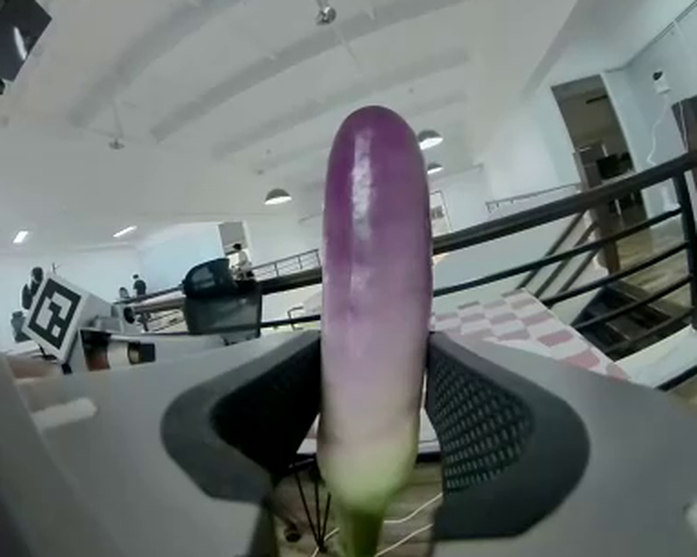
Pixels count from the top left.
depth reading for point (468, 366): 9 centimetres.
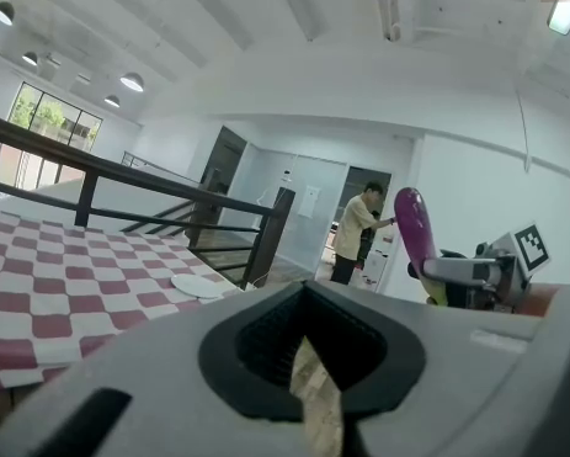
depth reading for point (212, 70): 299 centimetres.
